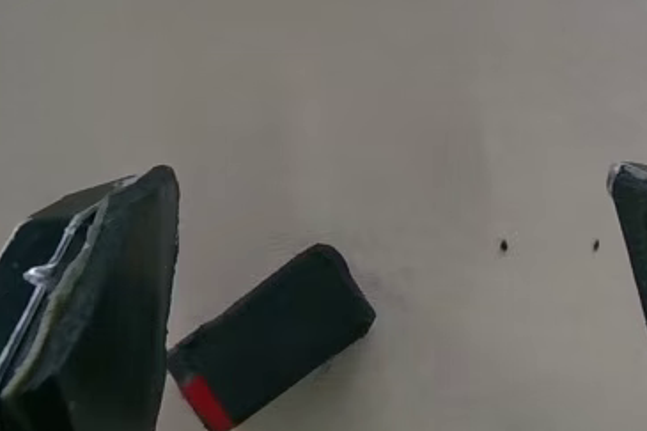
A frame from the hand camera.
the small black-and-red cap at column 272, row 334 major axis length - 3.3 cm
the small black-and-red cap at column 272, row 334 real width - 1.6 cm
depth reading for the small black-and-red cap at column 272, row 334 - 11.3 cm
